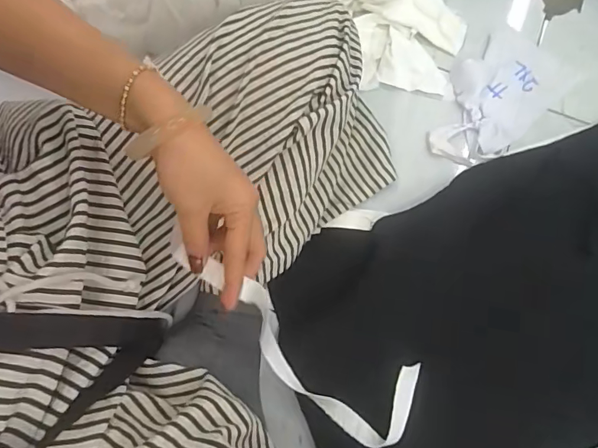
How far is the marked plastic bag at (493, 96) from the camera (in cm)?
63.0
